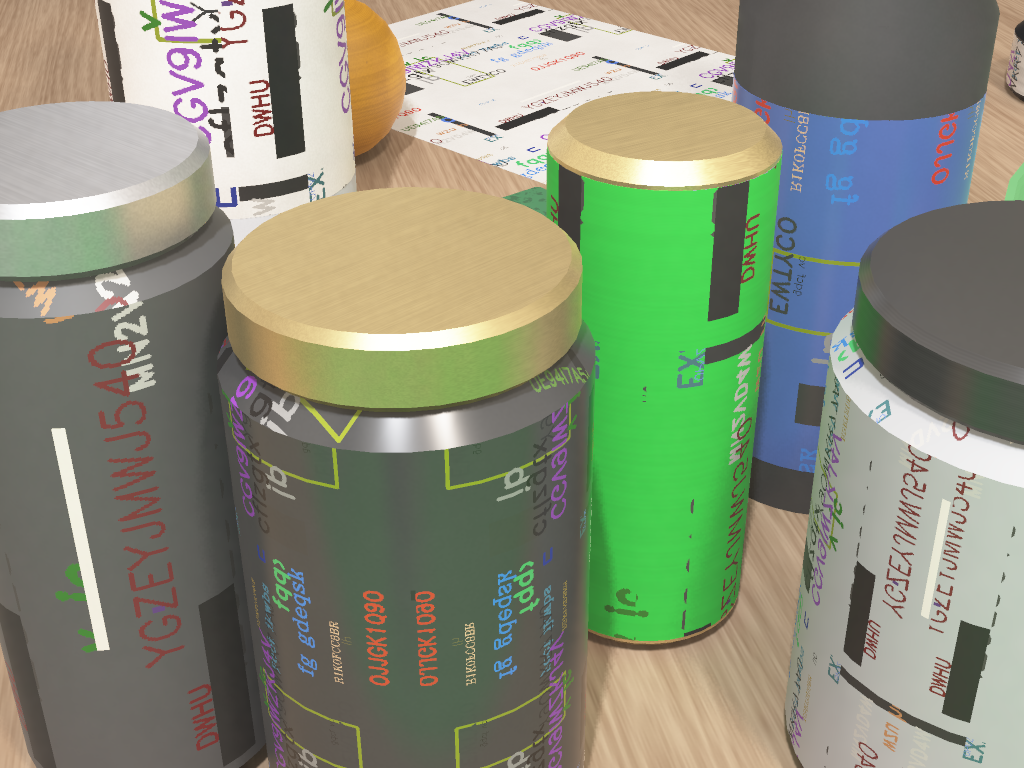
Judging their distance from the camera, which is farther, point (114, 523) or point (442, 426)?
point (114, 523)

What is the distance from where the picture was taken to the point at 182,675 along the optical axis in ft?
0.973

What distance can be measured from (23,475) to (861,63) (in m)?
0.217

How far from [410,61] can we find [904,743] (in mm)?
576

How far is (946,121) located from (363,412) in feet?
0.633

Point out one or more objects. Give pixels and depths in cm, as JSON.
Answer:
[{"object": "jar", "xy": [413, 479], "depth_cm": 23.6}]

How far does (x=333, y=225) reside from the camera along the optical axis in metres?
0.264

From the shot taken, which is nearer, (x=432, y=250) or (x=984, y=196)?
(x=432, y=250)

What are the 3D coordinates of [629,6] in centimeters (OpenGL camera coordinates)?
(7.4, 23.7, -87.5)

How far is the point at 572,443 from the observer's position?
0.832ft

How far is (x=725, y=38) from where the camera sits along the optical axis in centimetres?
81.7

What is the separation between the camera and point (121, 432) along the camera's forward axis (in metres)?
0.263

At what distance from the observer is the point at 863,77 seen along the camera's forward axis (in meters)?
0.344

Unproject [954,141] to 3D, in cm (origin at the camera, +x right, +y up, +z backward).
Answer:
(11.4, 6.2, -35.8)

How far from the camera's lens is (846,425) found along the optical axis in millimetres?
273

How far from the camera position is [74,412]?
258 mm

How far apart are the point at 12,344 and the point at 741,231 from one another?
15.2cm

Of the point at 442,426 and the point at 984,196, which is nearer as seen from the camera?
the point at 442,426
